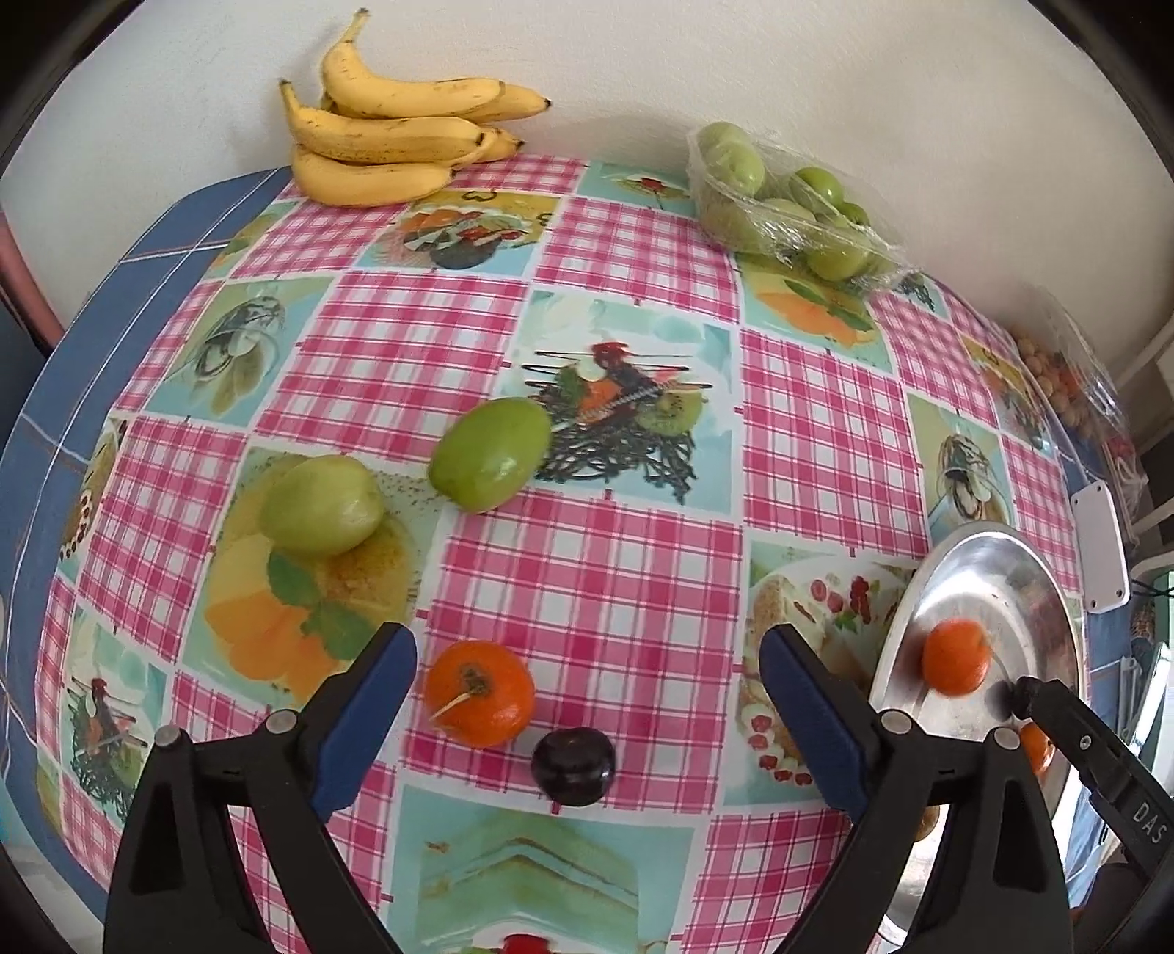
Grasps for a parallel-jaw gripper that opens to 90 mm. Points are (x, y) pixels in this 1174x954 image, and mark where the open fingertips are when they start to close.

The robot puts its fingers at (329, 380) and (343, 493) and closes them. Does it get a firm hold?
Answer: No

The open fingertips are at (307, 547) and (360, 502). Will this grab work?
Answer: No

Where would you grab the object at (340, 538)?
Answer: [[278, 575], [393, 473]]

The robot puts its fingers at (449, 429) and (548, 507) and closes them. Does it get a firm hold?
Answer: Yes

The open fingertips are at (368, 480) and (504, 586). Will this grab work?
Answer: No

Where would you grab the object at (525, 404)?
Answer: [[440, 411], [563, 531]]

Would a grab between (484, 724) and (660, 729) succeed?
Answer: No

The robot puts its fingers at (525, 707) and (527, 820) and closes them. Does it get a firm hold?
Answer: No

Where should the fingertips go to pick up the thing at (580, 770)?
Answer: [[500, 797], [649, 726]]

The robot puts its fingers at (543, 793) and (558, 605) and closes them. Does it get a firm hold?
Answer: No

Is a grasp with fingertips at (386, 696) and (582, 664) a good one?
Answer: Yes

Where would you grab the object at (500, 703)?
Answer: [[468, 614], [501, 770]]

